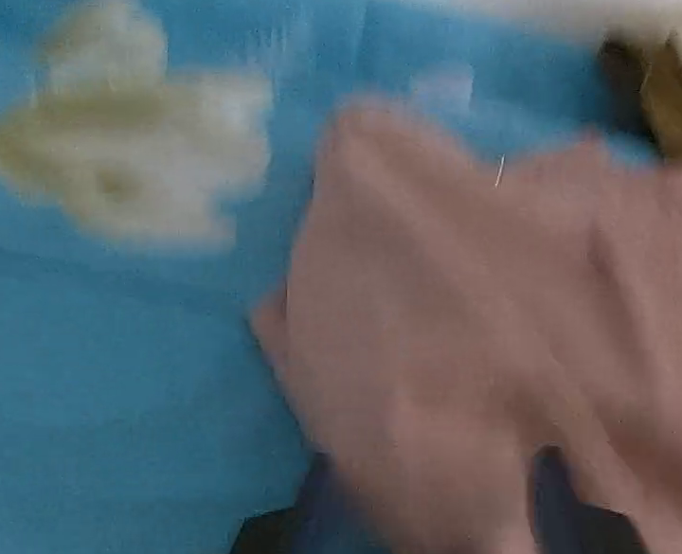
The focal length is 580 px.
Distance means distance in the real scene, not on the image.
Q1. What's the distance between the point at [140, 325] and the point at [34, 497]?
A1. 7.1 cm

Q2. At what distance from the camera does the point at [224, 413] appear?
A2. 18.0 cm

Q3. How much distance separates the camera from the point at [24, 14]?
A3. 32.3 cm

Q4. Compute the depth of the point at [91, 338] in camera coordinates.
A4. 18.7 cm

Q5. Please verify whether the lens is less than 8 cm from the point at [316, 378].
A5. no

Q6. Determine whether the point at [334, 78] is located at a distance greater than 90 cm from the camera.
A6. no

